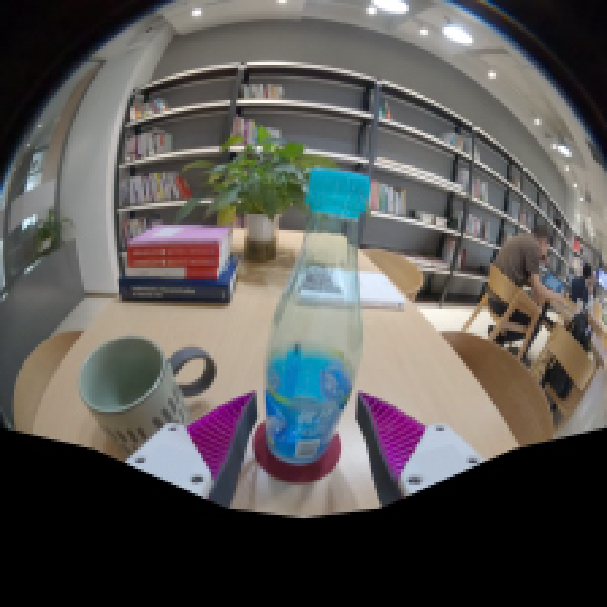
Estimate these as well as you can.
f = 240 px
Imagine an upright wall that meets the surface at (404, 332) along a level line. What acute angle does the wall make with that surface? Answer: ~90 degrees.
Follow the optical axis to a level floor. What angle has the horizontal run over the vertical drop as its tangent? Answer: ~61 degrees.
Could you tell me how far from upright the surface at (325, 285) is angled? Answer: ~13 degrees.
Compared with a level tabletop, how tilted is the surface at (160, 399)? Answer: ~87 degrees.
